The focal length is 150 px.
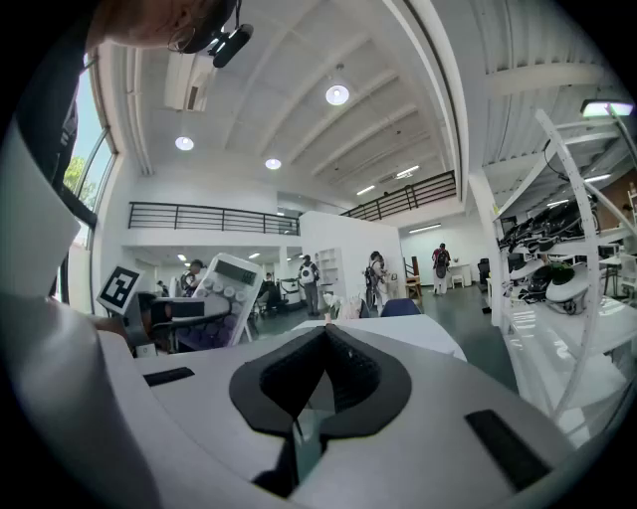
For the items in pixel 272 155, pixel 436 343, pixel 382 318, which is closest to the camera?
pixel 436 343

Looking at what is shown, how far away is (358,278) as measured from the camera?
165.54 inches

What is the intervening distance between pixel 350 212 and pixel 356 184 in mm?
3092

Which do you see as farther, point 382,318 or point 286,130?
point 286,130

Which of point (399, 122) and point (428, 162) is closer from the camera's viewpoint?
point (399, 122)

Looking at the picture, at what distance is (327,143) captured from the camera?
542.3 cm

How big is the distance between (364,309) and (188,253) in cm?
574.4

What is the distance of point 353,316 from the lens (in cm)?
170.8

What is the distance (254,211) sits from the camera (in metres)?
5.25

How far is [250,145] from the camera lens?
4.82 meters

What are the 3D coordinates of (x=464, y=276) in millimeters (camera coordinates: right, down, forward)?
(4543, 733, 3824)

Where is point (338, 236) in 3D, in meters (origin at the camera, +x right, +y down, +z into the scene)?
(0.463, -0.577, 4.717)

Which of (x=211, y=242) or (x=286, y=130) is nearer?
(x=211, y=242)

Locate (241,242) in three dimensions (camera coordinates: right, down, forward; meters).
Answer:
(-2.722, -0.403, 4.576)

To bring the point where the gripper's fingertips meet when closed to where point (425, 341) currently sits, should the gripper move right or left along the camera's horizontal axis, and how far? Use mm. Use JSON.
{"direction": "right", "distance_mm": 601}

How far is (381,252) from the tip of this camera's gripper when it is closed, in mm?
3934

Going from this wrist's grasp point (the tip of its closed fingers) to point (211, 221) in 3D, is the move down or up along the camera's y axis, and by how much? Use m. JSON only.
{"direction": "up", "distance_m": 1.136}

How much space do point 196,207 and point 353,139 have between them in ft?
20.56

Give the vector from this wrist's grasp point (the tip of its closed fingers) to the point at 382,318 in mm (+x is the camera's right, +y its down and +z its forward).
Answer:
(530, 524, 1136)

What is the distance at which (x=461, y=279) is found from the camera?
12.650 ft

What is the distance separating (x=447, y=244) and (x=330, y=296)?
529.3 centimetres

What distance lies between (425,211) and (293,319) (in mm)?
5056

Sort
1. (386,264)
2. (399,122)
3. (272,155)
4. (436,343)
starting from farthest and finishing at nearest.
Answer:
(272,155)
(399,122)
(386,264)
(436,343)

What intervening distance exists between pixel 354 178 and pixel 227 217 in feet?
21.79

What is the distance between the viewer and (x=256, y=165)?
5.47 metres

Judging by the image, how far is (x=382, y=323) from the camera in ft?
3.73

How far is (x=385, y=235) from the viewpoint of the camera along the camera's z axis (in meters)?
3.66
